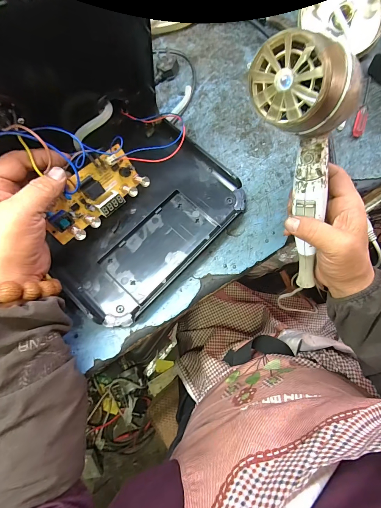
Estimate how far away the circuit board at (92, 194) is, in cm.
32.9
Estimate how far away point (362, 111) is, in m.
0.430
